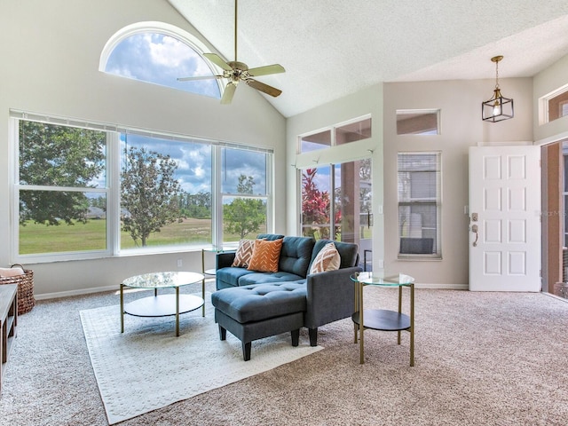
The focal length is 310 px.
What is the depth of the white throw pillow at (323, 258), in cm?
291.2
